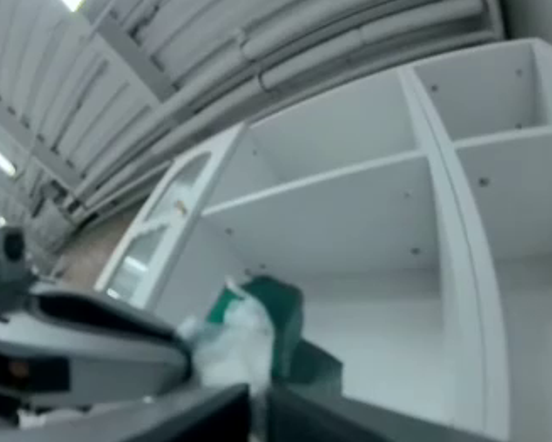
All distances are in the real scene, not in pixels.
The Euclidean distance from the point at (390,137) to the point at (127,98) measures 78.5 inches.
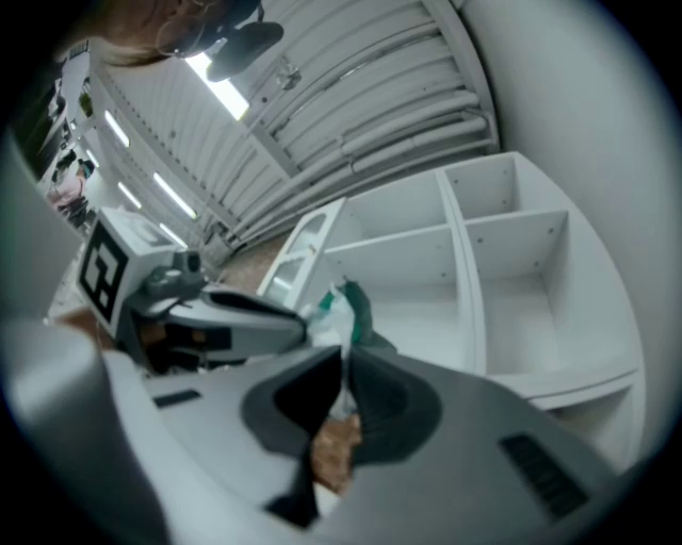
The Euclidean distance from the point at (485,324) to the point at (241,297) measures 21.3 inches.
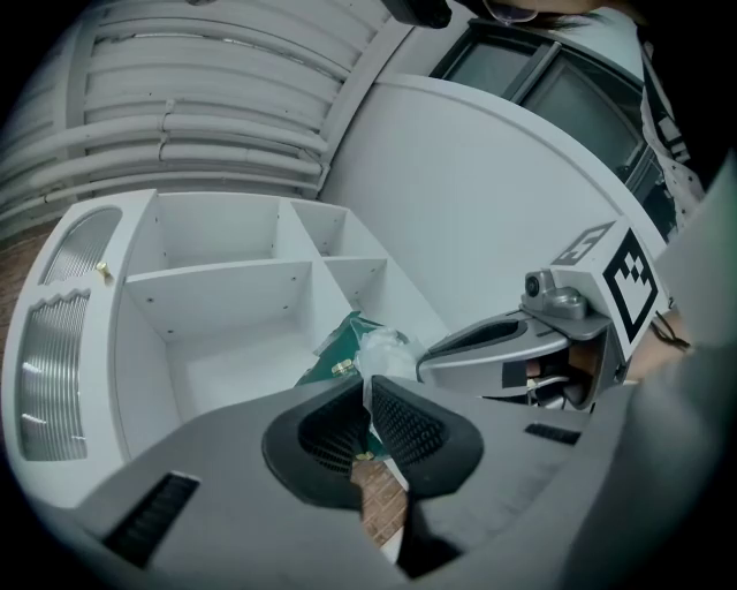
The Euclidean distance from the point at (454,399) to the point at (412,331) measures 20.5 inches.
